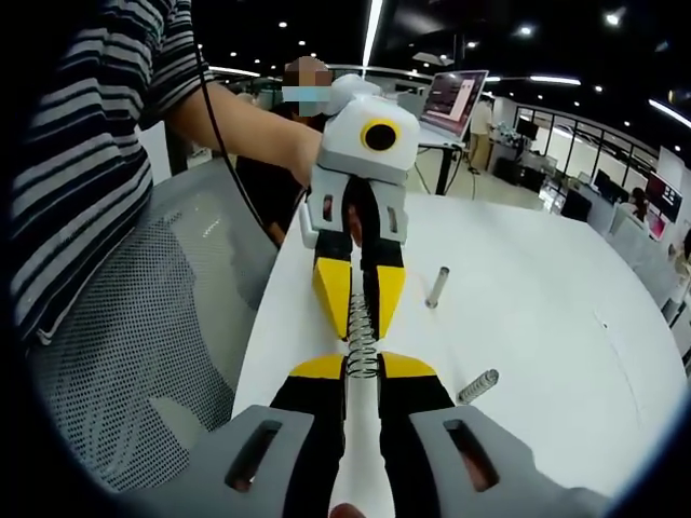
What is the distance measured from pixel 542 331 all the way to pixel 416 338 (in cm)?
20.2

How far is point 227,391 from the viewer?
0.188 m

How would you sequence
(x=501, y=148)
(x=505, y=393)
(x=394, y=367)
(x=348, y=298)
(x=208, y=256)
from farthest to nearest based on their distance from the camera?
1. (x=501, y=148)
2. (x=208, y=256)
3. (x=505, y=393)
4. (x=348, y=298)
5. (x=394, y=367)

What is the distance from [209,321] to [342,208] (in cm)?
18.9

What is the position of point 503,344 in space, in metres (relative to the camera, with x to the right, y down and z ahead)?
(0.184, 0.110, 0.224)

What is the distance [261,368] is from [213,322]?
7.7 centimetres

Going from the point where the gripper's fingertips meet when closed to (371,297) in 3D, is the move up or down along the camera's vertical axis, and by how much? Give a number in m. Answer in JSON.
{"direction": "up", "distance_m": 0.035}

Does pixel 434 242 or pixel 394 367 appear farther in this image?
pixel 434 242

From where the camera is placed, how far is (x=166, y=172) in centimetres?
151.6

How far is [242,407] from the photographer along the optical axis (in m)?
0.158

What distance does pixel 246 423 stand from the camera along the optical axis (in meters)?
0.047

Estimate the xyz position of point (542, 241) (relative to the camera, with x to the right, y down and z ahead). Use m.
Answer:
(0.495, -0.039, 0.453)

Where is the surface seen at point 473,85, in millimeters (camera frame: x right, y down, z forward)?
(337, -484, 449)

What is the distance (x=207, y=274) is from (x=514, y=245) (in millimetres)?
559

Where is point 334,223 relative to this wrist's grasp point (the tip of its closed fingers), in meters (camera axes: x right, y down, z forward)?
(-0.018, -0.084, 0.029)

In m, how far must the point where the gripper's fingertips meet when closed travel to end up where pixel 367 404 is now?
0.089

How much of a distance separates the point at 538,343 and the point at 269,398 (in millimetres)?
331

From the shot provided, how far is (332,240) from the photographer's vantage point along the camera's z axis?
0.148m

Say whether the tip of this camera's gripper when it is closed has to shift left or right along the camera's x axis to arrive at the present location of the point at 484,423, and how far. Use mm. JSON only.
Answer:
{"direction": "right", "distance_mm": 33}

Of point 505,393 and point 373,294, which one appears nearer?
point 373,294

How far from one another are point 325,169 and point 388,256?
84mm

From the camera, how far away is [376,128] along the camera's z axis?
14.2 centimetres

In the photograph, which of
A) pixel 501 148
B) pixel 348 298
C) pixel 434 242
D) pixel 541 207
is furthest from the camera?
pixel 501 148

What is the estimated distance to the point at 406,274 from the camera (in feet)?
1.073

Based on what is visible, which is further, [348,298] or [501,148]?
[501,148]

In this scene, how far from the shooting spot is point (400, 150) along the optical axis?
0.156 m

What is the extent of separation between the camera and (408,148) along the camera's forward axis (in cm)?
15.5
